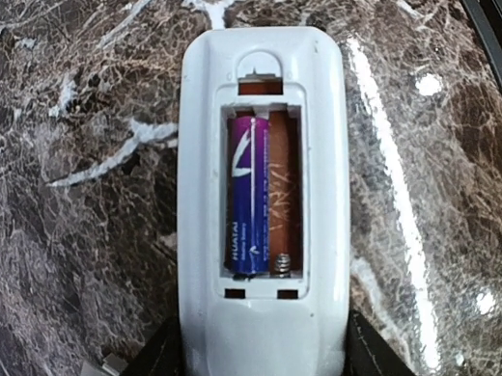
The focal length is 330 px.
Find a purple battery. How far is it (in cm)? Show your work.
Location: (250, 130)
Edges: (250, 117), (250, 274)
Size in pixels = 274 - 117 = 157 px
Actual size ~ 4.1 cm
Distance = focal length * actual size / size in pixels = 330 * 4.1 / 157 = 8.6 cm
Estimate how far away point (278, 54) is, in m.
0.09
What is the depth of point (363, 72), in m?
0.11
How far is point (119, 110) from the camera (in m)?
0.12
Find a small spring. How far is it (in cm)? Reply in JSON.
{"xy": [282, 260], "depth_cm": 8.3}
